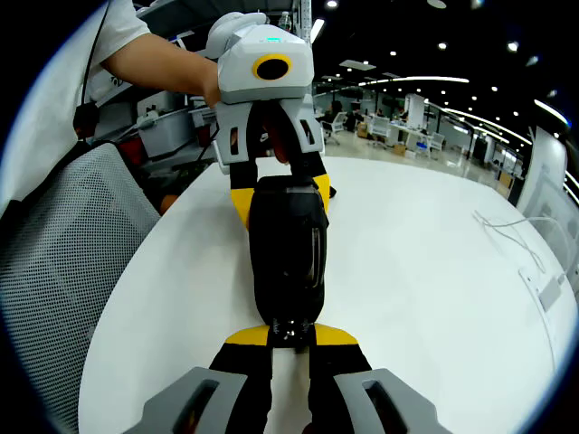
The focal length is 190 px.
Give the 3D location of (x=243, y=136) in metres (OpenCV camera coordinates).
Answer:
(-0.040, -0.079, 0.144)

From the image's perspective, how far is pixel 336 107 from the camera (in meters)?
4.483

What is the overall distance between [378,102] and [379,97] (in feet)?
0.580

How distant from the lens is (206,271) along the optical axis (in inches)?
6.93

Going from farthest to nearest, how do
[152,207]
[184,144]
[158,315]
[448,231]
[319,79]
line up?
[319,79], [184,144], [152,207], [448,231], [158,315]

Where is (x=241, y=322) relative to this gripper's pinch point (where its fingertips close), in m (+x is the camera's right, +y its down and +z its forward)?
(-0.043, 0.010, 0.008)

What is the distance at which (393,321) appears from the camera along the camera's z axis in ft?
0.419

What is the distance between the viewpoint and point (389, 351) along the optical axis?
0.108 metres

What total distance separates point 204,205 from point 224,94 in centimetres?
19.9

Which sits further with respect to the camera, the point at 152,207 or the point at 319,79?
the point at 319,79

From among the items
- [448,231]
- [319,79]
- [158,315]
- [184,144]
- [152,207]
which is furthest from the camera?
[319,79]

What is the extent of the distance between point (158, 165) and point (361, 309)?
1361 millimetres

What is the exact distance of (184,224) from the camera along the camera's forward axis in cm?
24.2

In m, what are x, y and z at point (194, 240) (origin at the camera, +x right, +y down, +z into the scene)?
(-0.119, 0.013, 0.214)

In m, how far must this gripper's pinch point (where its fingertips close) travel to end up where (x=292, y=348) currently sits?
0.024

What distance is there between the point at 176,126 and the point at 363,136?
13.769ft

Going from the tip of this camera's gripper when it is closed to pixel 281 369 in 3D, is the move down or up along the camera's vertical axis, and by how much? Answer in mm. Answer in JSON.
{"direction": "down", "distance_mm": 32}

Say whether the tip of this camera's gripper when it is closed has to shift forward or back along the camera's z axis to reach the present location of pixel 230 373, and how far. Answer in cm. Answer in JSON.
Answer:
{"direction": "back", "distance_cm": 7.3}

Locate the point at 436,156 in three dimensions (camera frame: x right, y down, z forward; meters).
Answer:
(3.378, -1.709, 3.271)

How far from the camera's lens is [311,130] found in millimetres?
155

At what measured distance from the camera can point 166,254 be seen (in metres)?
0.193

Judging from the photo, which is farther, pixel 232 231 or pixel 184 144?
pixel 184 144

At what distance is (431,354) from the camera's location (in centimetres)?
9.6

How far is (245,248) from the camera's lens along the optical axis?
0.205 meters

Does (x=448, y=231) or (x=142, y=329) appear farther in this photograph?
(x=448, y=231)

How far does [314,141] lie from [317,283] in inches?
4.76

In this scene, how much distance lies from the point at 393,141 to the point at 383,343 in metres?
4.378
